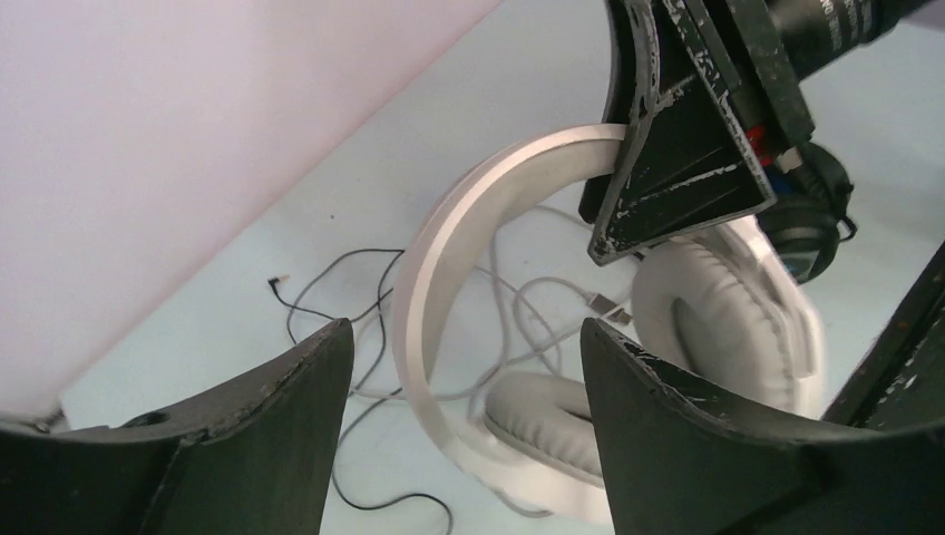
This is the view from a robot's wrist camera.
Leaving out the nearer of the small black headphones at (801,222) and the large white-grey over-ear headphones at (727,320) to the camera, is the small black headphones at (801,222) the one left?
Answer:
yes
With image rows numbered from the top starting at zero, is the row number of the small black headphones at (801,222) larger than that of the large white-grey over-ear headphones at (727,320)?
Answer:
no
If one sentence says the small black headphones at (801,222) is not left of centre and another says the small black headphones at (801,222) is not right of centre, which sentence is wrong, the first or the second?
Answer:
the second
